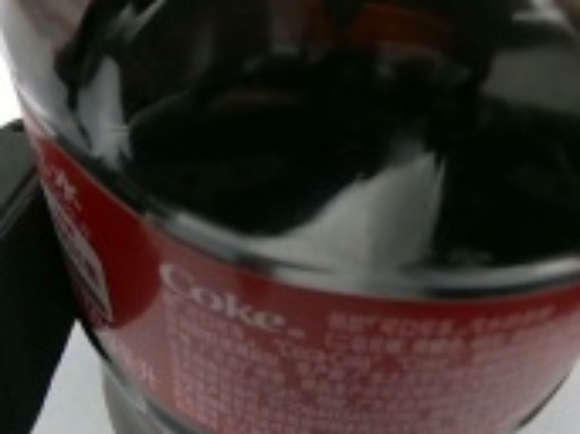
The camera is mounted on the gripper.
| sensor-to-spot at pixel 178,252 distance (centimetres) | 5.8 |
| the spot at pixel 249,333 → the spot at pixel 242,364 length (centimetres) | 0.5 |
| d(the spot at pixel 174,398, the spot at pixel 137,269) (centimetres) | 1.9 |
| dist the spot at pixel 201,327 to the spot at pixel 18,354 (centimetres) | 3.0 |
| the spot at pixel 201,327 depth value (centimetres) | 6.4 |
